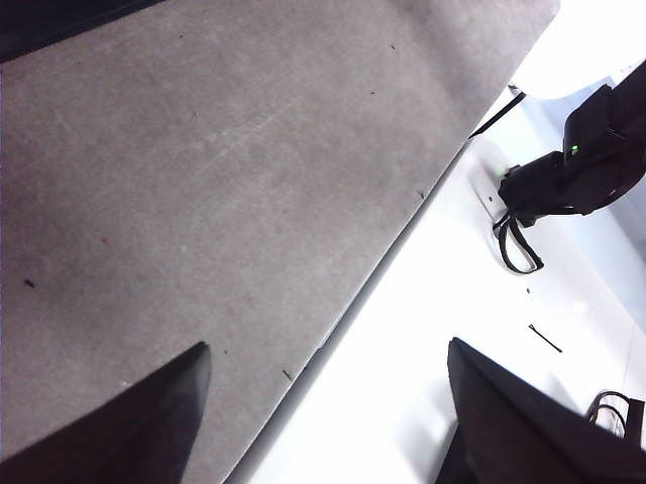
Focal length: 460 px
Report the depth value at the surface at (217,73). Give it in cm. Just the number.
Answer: 34.0
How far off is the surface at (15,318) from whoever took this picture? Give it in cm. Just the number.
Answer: 22.9
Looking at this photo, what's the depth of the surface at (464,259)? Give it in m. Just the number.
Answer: 0.447
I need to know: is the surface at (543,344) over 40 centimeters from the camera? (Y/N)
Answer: Y
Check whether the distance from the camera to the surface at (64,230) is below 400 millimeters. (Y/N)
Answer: Y
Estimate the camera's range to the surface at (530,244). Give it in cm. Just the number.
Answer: 52.0
